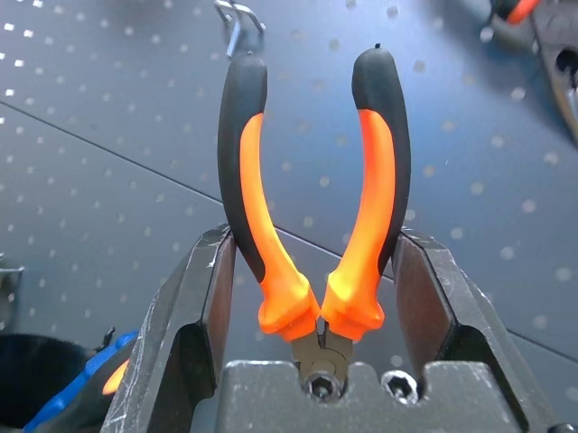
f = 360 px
Checking: how far is the pegboard at pixel (107, 162) from my camera right now? Give it in inches. Tell me briefly.
Answer:
10.4 inches.
Estimate, in the real 3D scene, the distance from the pegboard at pixel (107, 162) to the spot at (160, 359). Give it in inches. Tell me briefly.
Answer:
They're about 8.9 inches apart.
Give the depth of the pliers at pixel (368, 207) relative to the camera. Give it in inches. Tell me briefly.
Answer:
About 4.6 inches.
Work out how far the spot at (88, 279) is from the camera's viewpoint. Give it in inches. Tell me briefly.
Answer:
I'd say 10.3 inches.
From the viewpoint of this shot, is the spot at (160, 359) under 1.3 inches away?
Answer:
No
